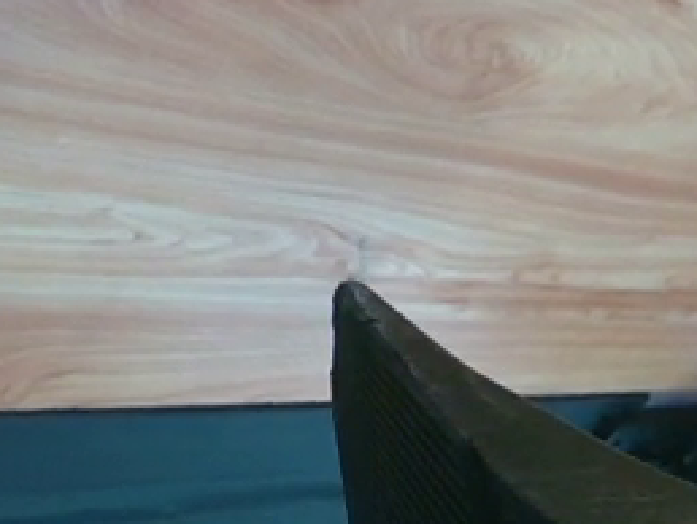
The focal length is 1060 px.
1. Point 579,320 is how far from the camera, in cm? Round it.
50 centimetres
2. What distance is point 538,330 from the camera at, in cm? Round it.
49 centimetres
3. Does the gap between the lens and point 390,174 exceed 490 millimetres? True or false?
False
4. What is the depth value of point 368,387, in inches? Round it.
5 inches
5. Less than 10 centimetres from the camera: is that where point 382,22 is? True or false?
False
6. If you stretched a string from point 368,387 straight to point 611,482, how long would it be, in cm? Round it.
4 centimetres
